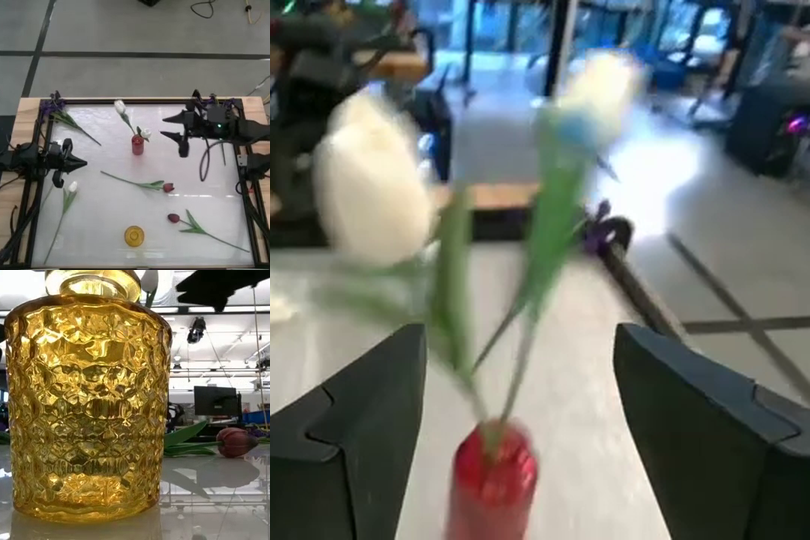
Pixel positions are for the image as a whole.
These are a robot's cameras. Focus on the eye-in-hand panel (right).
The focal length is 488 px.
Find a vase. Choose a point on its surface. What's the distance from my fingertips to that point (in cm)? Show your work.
Where the fingertips would meet: pixel (533, 347), depth: about 10.9 cm
Vase: pixel (492, 468), depth: about 26.4 cm
Forward = object depth - fingertip depth = 26.4 - 10.9 = 15.5 cm
Right of the fingertips: about -0.7 cm
Down from the fingertips: about 9.2 cm
Distance = sqrt(forward^2 + right^2 + down^2) = sqrt(15.5^2 + (-0.7)^2 + 9.2^2) = 18.0 cm
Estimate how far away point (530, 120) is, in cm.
348.8
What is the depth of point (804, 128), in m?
2.955
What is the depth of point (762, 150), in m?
3.029
